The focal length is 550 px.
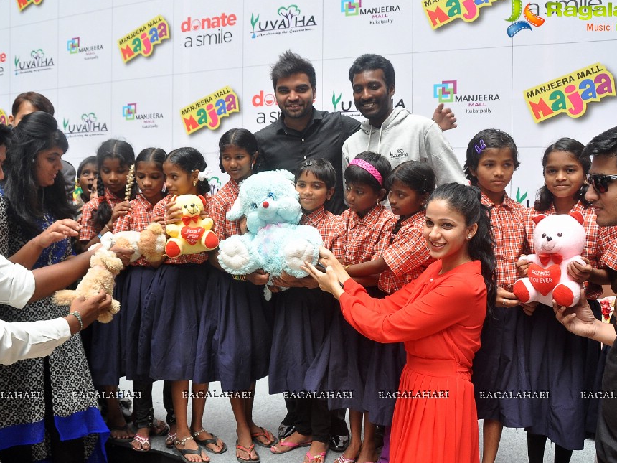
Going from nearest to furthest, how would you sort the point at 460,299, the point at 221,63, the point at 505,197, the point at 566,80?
the point at 460,299, the point at 505,197, the point at 566,80, the point at 221,63

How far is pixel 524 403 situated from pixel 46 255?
2158mm

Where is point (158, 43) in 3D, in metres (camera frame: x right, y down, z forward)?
(-1.35, -1.70, 5.00)

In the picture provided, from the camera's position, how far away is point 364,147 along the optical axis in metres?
3.07

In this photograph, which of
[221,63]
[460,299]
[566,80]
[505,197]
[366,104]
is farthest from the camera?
[221,63]

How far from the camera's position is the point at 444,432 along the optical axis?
6.36 ft

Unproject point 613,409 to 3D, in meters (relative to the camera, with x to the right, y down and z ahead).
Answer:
(0.84, 0.49, 1.51)

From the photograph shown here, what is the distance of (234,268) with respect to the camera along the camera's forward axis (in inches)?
98.5

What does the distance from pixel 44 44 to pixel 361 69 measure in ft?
13.7

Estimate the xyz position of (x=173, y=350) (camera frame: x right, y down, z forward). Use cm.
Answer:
(-68, 60, 278)

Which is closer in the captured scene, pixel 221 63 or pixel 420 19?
pixel 420 19

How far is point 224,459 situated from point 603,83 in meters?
3.26

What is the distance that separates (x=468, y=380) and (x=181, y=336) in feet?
4.74

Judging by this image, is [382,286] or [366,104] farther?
[366,104]

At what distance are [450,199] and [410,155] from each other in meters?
1.04

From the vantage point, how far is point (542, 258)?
2.12 metres

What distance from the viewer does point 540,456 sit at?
7.97ft

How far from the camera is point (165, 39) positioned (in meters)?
4.97

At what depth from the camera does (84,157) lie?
559 cm

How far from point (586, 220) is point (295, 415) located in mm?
1760

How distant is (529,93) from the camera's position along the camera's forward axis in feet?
12.3

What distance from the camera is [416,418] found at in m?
1.98

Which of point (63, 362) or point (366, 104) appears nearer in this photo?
point (63, 362)
